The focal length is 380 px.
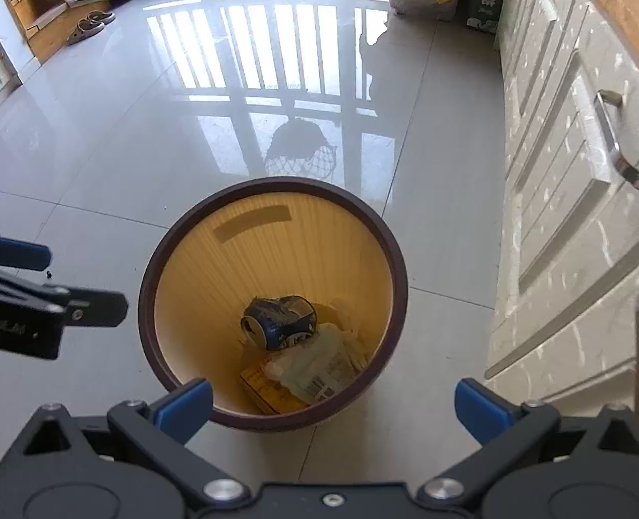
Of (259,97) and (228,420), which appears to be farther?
(259,97)

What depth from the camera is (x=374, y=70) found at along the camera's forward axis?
0.926m

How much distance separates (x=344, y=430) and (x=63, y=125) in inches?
49.43

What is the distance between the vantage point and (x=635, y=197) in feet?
0.569

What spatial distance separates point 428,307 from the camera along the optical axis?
0.576 meters

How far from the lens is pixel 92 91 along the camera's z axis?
3.575ft

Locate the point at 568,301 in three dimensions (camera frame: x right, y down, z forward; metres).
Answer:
(0.199, 0.030, 0.253)

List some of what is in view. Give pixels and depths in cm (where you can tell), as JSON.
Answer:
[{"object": "crushed blue can", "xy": [278, 322], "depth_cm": 50.0}, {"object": "yellow-brown card packet", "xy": [260, 385], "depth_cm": 49.9}, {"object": "crumpled clear plastic wrapper", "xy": [319, 368]}]

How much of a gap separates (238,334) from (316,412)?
0.280 m

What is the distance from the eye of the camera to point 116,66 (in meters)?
1.155

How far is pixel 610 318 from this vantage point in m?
0.182

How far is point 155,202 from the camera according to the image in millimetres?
750

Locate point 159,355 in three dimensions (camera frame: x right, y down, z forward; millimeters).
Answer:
(-142, 82, 303)

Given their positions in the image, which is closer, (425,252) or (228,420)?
(228,420)

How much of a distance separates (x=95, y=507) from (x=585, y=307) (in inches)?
11.40

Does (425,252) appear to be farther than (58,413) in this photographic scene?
Yes

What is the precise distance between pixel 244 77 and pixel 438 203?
0.664 metres

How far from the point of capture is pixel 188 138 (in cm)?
84.7
